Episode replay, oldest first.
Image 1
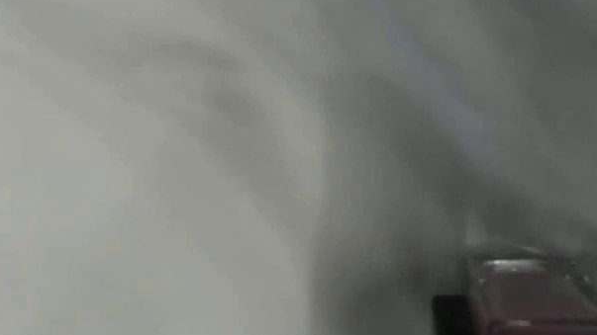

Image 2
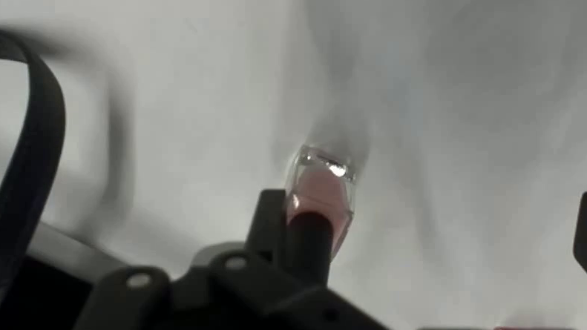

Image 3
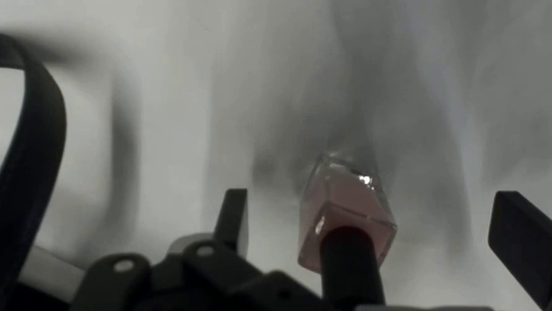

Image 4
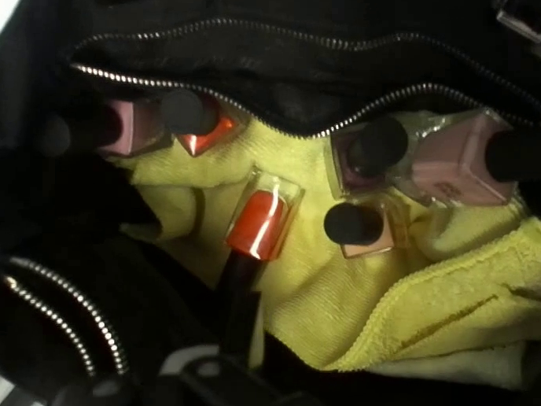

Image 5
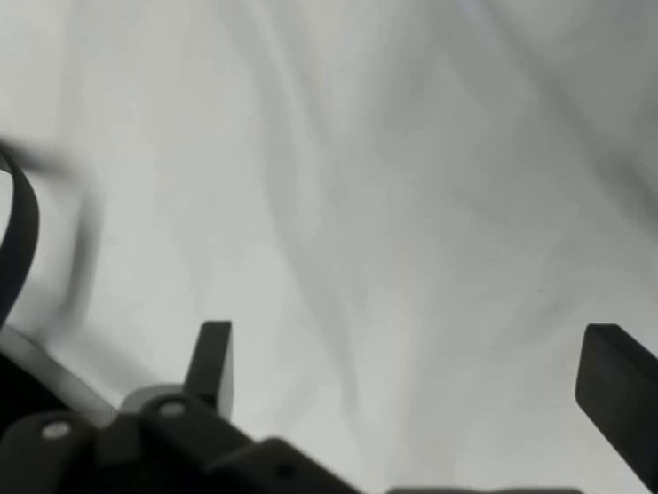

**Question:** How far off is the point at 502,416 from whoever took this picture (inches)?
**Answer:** 12.1

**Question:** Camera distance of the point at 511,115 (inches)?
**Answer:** 9.9

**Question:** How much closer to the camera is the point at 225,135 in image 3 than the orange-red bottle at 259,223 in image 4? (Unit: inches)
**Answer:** 4.0

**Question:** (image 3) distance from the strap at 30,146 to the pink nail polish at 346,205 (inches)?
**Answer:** 3.9

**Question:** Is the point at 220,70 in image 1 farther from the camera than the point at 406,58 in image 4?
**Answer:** no

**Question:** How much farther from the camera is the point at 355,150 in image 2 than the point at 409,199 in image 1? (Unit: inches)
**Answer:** 2.8

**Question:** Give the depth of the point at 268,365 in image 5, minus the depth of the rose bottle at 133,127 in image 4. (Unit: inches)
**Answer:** 2.6

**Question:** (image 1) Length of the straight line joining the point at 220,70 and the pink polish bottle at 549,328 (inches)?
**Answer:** 3.7

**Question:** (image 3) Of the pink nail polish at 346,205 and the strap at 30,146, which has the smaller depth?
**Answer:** strap

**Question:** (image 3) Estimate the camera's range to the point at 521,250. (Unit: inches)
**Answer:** 5.5

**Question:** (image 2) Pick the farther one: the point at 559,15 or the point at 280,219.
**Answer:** point at 559,15

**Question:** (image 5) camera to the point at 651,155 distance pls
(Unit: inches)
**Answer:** 9.9

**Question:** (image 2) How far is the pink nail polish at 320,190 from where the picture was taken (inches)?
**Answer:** 8.6

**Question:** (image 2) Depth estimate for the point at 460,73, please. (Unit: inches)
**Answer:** 8.7

